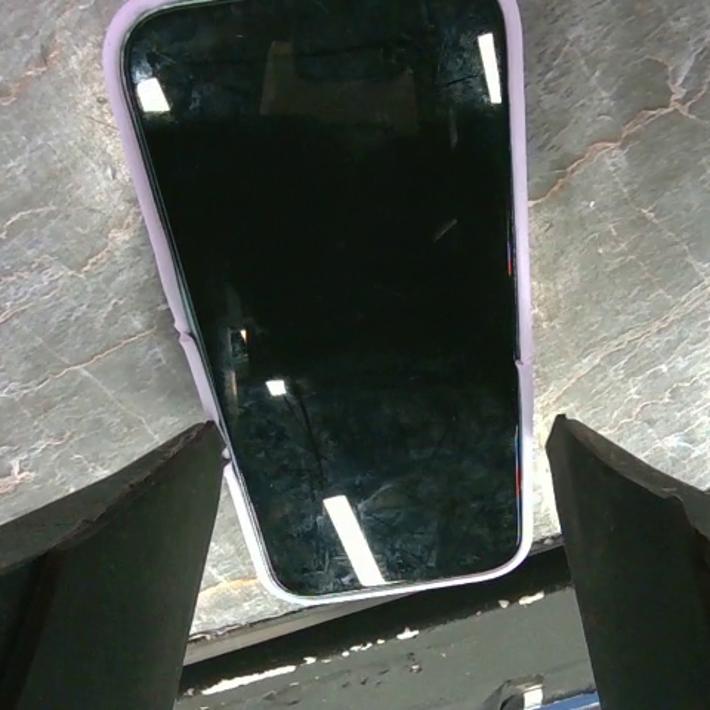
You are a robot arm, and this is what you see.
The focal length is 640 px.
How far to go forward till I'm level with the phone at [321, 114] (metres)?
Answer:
0.030
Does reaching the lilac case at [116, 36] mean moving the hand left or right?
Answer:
left
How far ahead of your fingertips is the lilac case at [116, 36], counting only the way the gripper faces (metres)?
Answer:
0.033
